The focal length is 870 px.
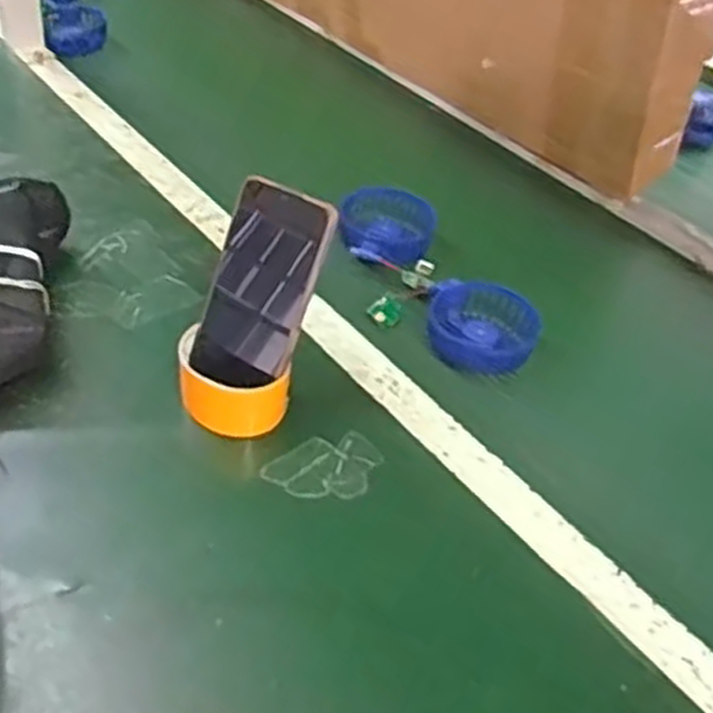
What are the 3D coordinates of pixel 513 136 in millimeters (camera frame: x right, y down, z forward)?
(159, -231, 964)

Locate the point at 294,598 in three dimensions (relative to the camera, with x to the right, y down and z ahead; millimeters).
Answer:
(-40, 150, 533)

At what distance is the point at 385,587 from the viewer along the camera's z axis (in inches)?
21.58

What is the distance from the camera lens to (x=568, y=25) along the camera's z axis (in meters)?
0.829

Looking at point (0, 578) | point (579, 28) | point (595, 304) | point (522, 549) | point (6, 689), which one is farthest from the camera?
point (595, 304)

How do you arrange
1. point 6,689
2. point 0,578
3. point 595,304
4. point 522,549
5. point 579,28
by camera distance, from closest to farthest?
point 6,689 → point 0,578 → point 522,549 → point 579,28 → point 595,304

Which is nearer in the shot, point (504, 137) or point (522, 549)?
point (522, 549)

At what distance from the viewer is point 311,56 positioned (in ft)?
3.887

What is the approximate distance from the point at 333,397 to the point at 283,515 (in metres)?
0.113

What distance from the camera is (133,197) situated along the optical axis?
830mm

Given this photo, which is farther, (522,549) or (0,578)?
(522,549)

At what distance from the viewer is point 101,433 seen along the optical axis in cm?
62.1

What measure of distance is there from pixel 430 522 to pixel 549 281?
1.550ft

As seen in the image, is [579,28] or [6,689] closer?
[6,689]

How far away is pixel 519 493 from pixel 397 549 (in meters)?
0.100

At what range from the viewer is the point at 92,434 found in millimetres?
618

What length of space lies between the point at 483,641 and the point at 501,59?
24.00 inches

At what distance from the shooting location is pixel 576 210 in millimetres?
970

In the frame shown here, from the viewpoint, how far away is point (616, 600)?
0.561 m

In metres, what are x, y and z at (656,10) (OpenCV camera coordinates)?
(0.240, -0.283, 0.770)

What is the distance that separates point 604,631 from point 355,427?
214 millimetres

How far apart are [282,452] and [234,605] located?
0.128 metres

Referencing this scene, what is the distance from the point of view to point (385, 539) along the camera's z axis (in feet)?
1.886
